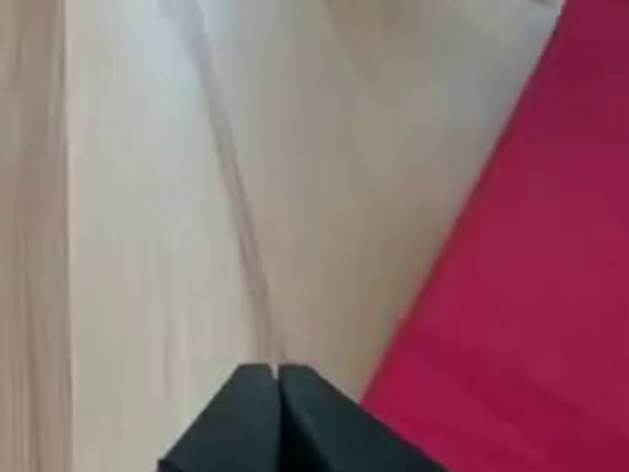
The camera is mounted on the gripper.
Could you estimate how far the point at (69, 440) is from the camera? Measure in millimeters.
156 mm
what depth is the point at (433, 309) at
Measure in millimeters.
193 mm
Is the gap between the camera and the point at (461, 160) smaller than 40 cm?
Yes
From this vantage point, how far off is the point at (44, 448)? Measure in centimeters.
15.4 cm
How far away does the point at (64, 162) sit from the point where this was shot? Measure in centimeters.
21.5 cm
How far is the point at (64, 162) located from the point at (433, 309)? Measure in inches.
4.0 in
